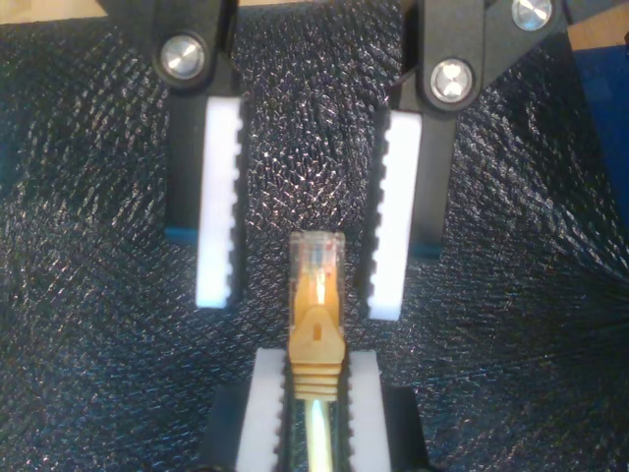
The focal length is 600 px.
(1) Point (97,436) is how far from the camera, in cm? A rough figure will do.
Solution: Maybe 41 cm.
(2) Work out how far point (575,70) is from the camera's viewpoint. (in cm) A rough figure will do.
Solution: 52 cm from the camera.
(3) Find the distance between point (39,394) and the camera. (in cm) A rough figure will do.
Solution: Its depth is about 42 cm.
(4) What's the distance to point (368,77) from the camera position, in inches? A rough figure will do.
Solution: Around 20 in.
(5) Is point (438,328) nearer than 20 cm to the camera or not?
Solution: No
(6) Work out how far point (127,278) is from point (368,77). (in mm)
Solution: approx 253 mm
